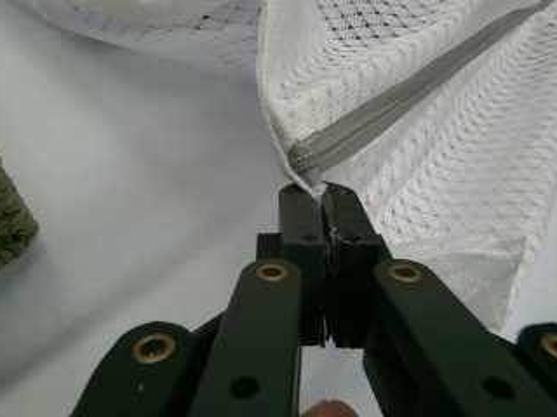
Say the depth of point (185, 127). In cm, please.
17.9
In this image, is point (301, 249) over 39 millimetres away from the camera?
Yes
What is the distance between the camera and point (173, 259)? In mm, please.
139
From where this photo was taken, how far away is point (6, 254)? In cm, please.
11.7
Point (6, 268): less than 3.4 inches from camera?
No
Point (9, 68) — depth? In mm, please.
176
